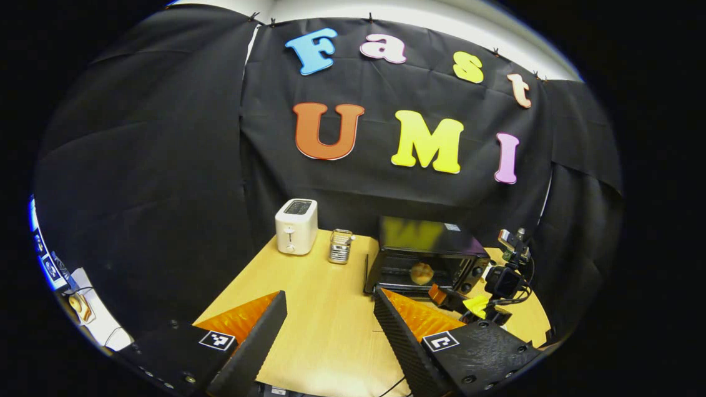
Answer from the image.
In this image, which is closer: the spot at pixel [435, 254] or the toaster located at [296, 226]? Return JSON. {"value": "spot at pixel [435, 254]"}
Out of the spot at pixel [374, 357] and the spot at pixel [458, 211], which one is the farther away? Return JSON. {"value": "spot at pixel [458, 211]"}
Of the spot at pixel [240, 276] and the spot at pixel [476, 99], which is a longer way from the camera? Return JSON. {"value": "spot at pixel [476, 99]"}
